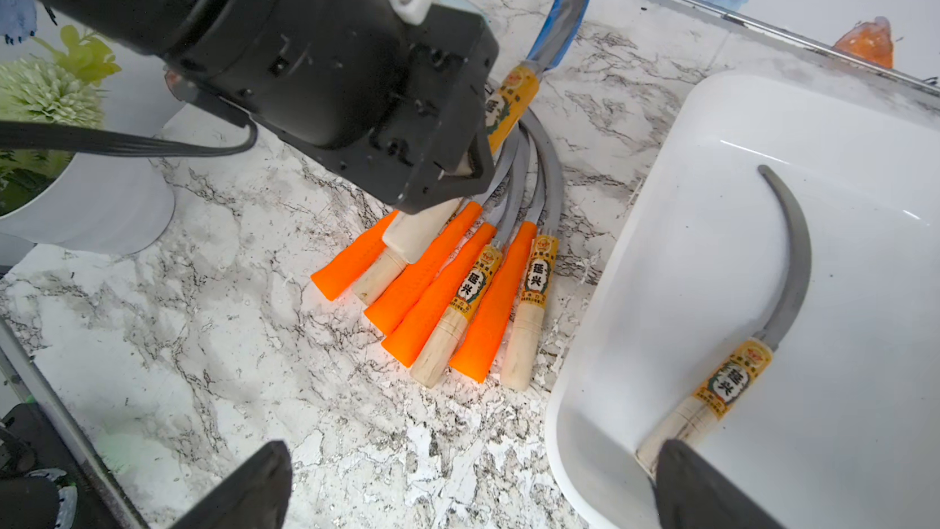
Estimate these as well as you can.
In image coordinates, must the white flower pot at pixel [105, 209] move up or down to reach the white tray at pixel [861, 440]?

Down.

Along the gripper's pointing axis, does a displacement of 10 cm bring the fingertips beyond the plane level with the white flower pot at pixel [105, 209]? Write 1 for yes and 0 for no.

0

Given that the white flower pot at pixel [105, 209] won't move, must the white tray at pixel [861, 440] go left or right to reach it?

Left.

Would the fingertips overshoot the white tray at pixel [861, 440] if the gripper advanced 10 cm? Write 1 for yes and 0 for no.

0

